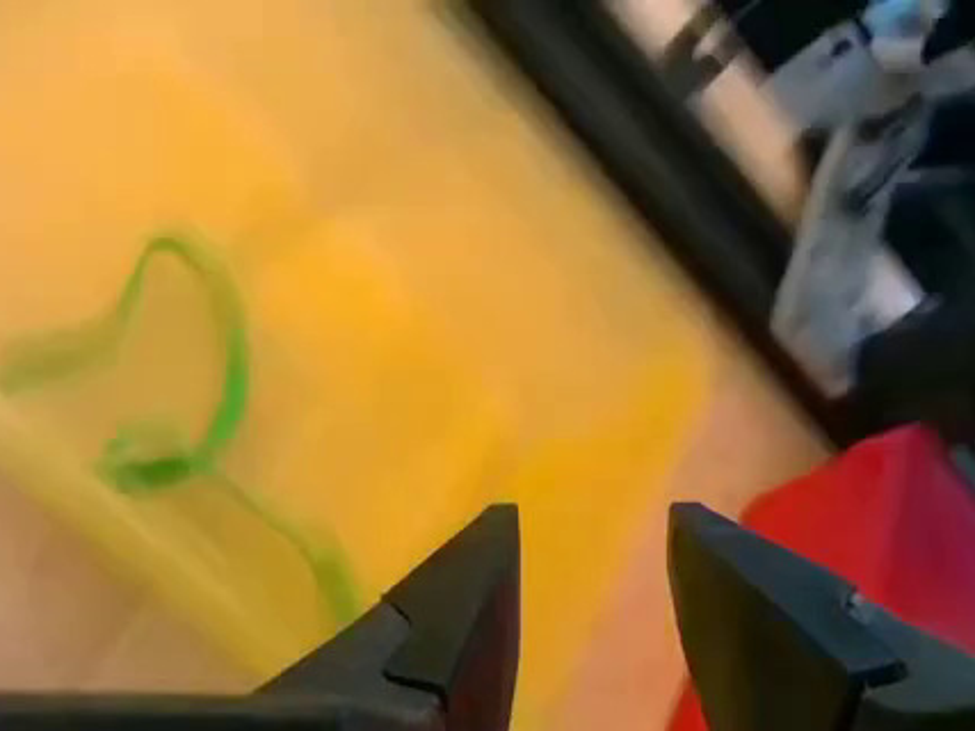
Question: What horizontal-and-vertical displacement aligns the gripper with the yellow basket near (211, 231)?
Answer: 9.4cm left / 3.5cm up

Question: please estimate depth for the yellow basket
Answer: 19.6cm

